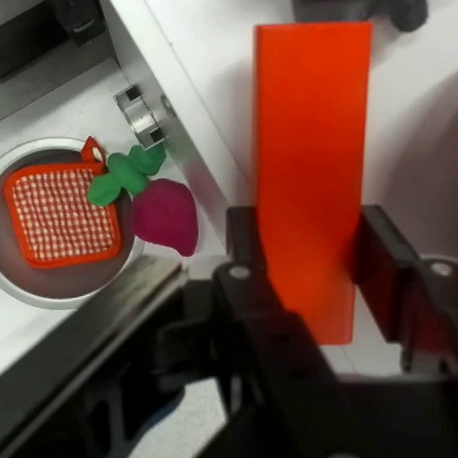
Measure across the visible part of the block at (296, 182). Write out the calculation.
Actual size ≈ 2.9 cm
Endpoints: (255, 181), (362, 184)
Size in pixels = √((362 - 255)² + (184 - 181)²) = 107 px
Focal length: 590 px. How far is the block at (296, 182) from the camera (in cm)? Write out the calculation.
Depth = focal length · actual size / size in pixels = 590 · 2.9 / 107 = 16.0 cm
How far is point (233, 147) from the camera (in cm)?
18.2
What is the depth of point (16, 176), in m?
0.567
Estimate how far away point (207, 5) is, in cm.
17.6
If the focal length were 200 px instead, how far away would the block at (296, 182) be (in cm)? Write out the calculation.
Depth = focal length · actual size / size in pixels = 200 · 2.9 / 107 = 5.4 cm
